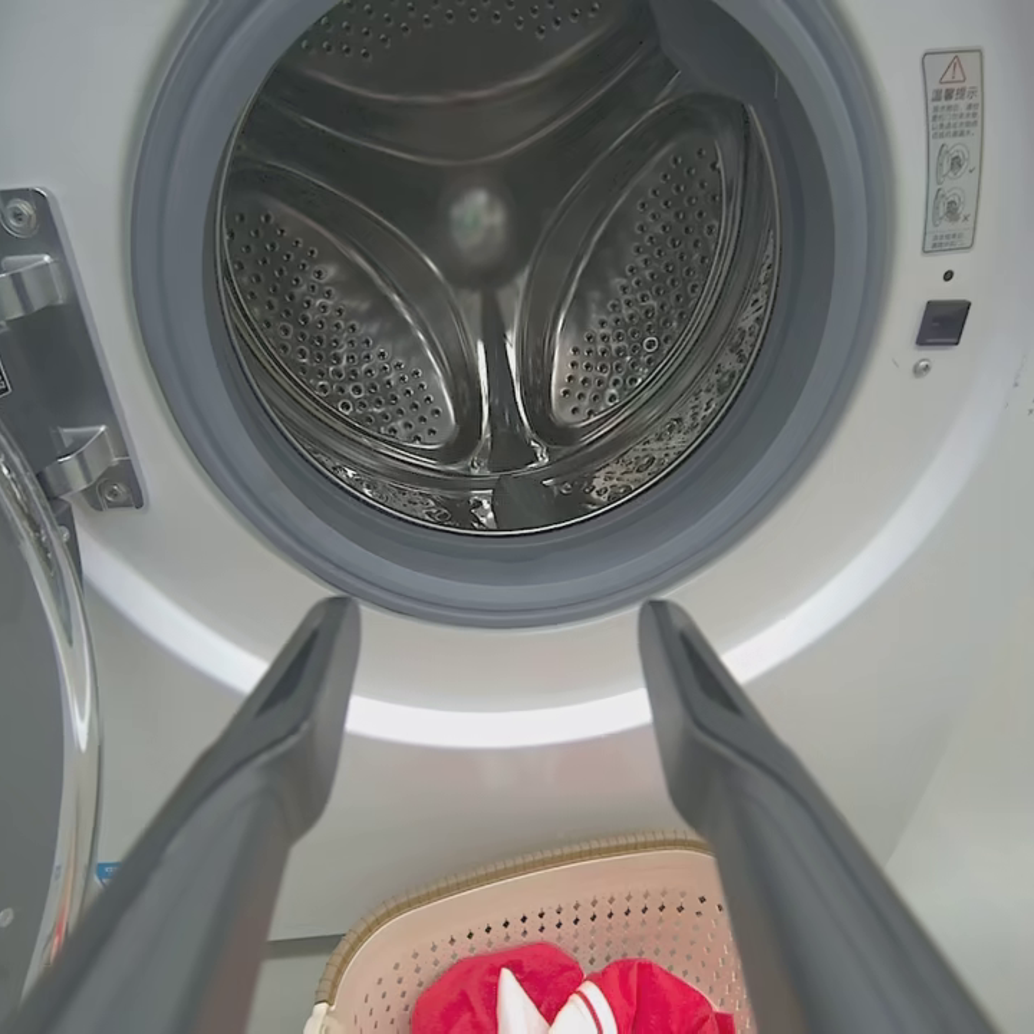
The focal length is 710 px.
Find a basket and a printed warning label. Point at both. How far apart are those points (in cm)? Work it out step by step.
Basket: pixel (615, 899), depth ≈ 44.4 cm
Printed warning label: pixel (952, 66), depth ≈ 26.1 cm
Offset across the image ≈ 42.7 cm
Depth offset = 44.4 - 26.1 = 18.3 cm
Total distance = √(offset across the image² + depth offset²) = √(42.7² + 18.3²) = 46.5 cm
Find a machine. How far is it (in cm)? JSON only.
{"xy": [263, 213], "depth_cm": 57.6}
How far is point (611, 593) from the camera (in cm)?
37.6
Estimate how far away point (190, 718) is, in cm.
37.3
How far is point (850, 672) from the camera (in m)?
0.40
